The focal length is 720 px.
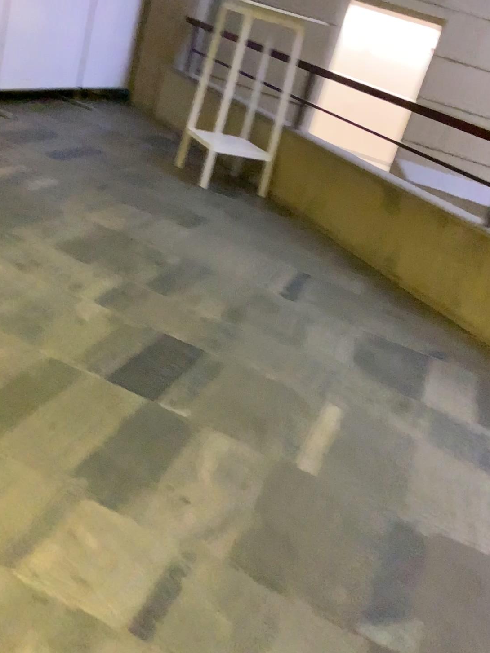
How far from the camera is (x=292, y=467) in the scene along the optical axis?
2.11 m

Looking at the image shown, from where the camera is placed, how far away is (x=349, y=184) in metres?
4.41

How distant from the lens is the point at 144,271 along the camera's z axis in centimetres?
312

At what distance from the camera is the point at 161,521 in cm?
174

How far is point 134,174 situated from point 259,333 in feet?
6.80

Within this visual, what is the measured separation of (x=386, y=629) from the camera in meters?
1.63

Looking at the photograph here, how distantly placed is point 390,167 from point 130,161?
176 cm

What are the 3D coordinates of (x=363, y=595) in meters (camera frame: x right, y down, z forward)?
(0.28, 0.63, 1.71)

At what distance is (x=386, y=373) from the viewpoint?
9.51 feet

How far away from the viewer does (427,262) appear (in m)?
3.84

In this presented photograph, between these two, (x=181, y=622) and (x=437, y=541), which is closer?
(x=181, y=622)

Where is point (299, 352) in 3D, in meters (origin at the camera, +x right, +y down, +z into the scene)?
(0.21, 0.10, 2.83)

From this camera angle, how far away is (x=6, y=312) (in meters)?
2.45

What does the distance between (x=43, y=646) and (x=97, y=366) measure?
1065 mm

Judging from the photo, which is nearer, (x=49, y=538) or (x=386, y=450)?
(x=49, y=538)

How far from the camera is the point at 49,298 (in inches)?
104

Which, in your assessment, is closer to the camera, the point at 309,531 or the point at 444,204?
the point at 309,531

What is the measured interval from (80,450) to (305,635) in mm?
736

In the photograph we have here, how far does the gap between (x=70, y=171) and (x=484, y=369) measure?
2590mm

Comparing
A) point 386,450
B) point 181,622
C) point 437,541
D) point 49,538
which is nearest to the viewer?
point 181,622

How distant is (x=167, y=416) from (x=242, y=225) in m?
2.24

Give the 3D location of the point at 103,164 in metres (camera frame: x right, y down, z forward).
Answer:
(-0.91, -1.05, 4.56)

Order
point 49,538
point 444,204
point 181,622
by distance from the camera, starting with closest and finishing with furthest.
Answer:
1. point 181,622
2. point 49,538
3. point 444,204
